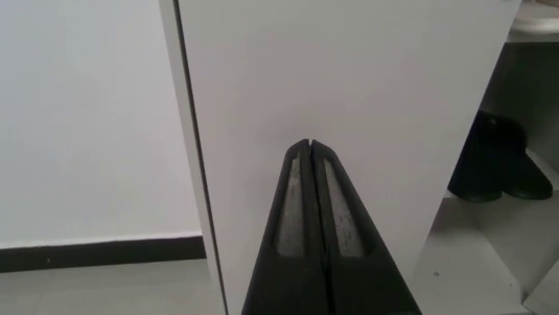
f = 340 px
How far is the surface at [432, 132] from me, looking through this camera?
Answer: About 0.262 m
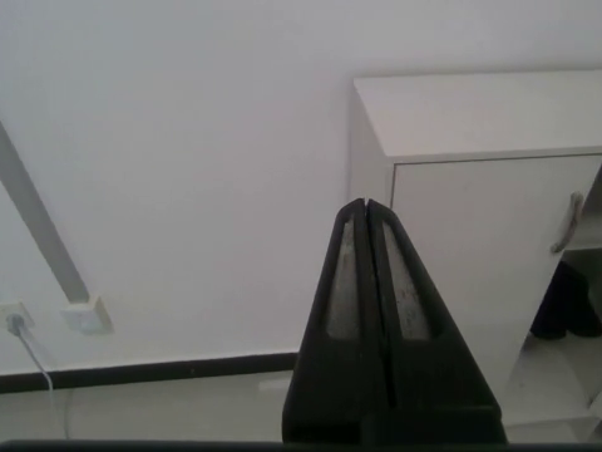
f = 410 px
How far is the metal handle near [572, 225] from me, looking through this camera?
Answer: About 0.426 m
